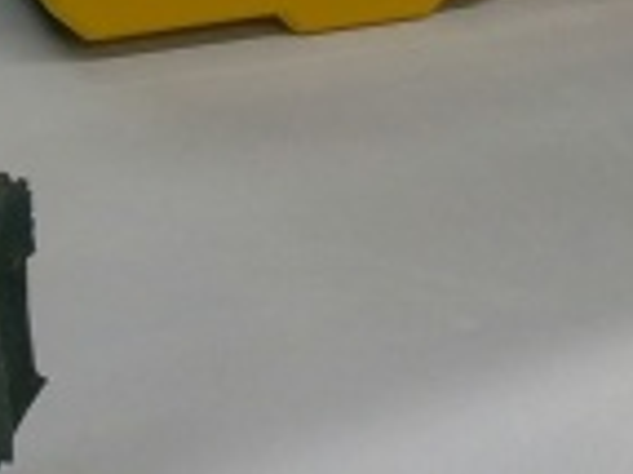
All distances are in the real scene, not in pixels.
straight-line distance the point at (x=68, y=148) to the point at (x=608, y=303) = 13.4 cm.
more distant of the point at (x=11, y=46) / the point at (x=533, y=343) = The point at (x=11, y=46).
Euclidean the point at (x=272, y=99)–the point at (x=59, y=276) = 9.2 cm.
the point at (x=11, y=46) to the point at (x=533, y=343) dist = 16.6 cm.
estimated depth of the point at (x=59, y=276) = 20.1 cm.
